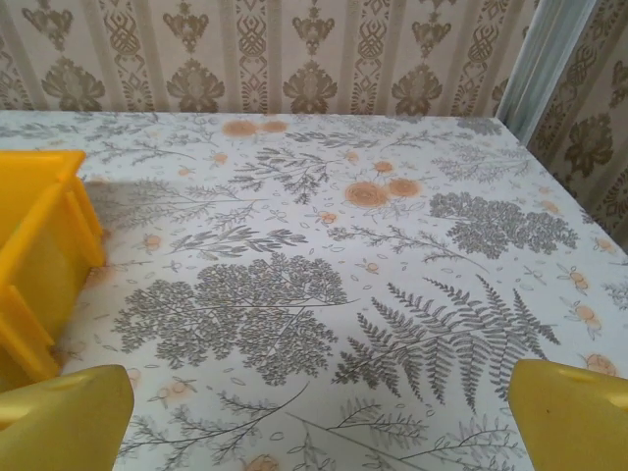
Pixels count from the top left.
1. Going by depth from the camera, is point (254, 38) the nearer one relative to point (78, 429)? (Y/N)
N.
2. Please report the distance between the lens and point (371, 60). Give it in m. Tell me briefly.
In this image, the depth of point (371, 60) is roughly 0.472m.
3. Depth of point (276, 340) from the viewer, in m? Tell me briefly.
From where the picture was taken, point (276, 340) is about 0.246m away.
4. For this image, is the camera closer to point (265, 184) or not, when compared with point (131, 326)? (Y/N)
N.
